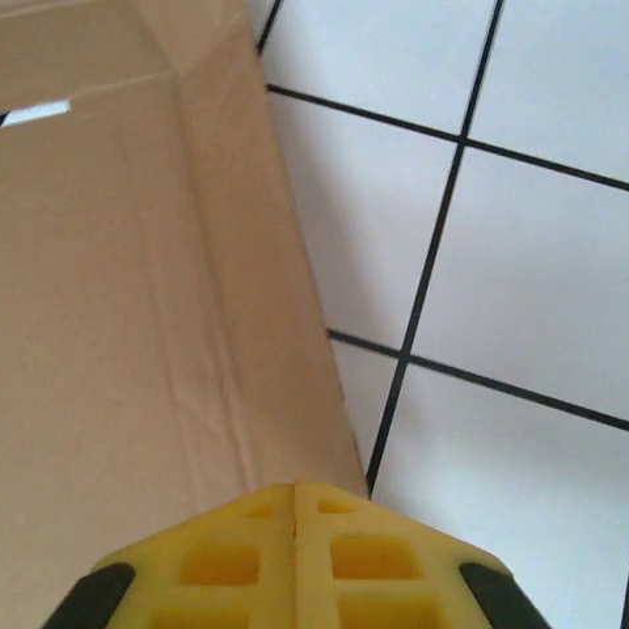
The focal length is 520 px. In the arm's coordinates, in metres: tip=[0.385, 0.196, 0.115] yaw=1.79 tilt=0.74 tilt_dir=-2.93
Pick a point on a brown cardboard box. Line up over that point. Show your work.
Brown cardboard box: pixel (98, 357)
Spot straight below the gripper: (294, 489)
Offset right in the image ≈ -0.077 m
Offset up in the image ≈ 0.051 m
Image right, in the arm's axes = (cos(yaw), sin(yaw)) = (cos(1.79), sin(1.79)) = (-0.217, 0.976)
Image up, in the arm's axes = (-sin(yaw), cos(yaw)) = (-0.976, -0.217)
Move = offset right · image right + offset up · image up = -0.077 · (-0.217, 0.976) + 0.051 · (-0.976, -0.217) = (-0.033, -0.086) m
New position = tip + move = (0.385, 0.196) + (-0.033, -0.086) = (0.352, 0.110) m
Length of the move = √((-0.033)² + (-0.086)²) = 0.092 m
Lined up before the move (within 0.02 m)? 0.092 ≥ 0.02, so no
